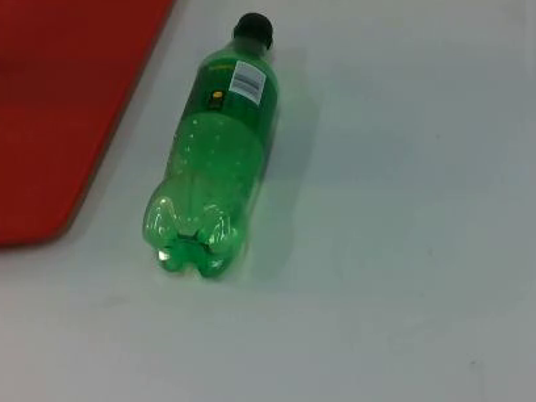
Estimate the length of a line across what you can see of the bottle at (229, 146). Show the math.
True size ≈ 6.1 cm
Endpoints: (177, 133), (266, 156)
Apparent size = √((266 − 177)² + (156 − 133)²) = 92 px
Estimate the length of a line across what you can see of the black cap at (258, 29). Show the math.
True size ≈ 2.8 cm
Endpoints: (238, 22), (273, 34)
Apparent size = √((273 − 238)² + (34 − 22)²) = 37 px
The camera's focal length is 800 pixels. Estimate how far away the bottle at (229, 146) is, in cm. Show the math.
Depth = focal length × true size / apparent size = 800 × 6.1 / 92 = 53.0 cm
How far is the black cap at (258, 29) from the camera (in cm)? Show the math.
Depth = focal length × true size / apparent size = 800 × 2.8 / 37 = 60.5 cm
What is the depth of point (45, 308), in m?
0.499
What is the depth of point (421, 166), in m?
0.568
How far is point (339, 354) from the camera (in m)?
0.468
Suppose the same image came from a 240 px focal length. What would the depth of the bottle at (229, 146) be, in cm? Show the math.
Depth = focal length × true size / apparent size = 240 × 6.1 / 92 = 15.9 cm
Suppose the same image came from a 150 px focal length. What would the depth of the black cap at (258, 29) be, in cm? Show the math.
Depth = focal length × true size / apparent size = 150 × 2.8 / 37 = 11.4 cm
